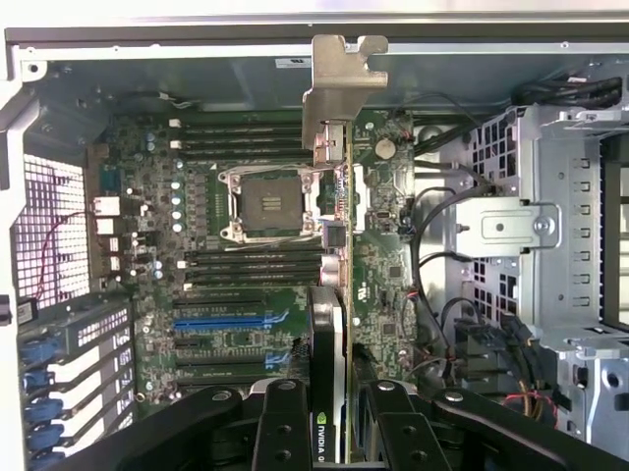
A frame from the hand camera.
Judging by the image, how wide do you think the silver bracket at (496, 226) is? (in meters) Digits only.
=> 0.049
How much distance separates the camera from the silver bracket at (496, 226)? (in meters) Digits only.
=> 0.312
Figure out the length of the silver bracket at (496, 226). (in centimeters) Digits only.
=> 8.5
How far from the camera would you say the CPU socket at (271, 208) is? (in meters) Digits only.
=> 0.382
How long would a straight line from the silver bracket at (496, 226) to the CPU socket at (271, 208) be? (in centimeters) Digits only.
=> 20.3
